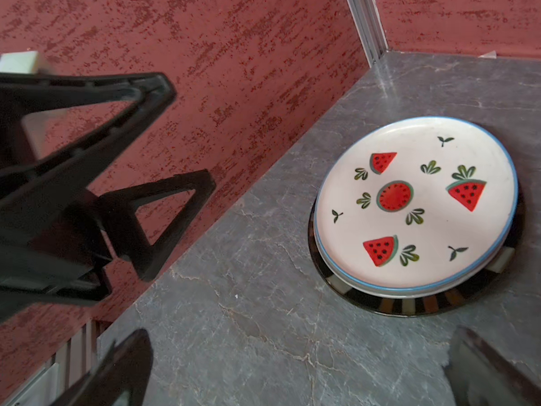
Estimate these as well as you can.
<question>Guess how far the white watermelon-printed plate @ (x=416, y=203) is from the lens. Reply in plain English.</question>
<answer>32.1cm from the camera.</answer>
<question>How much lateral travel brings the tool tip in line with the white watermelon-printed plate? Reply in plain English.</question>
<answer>Around 12.6cm right.</answer>
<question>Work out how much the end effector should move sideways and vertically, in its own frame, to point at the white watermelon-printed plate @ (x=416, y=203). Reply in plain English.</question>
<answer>Move 12.6cm right and 7.9cm down.</answer>
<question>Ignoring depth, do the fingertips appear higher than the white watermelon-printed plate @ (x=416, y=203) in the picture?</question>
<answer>No.</answer>
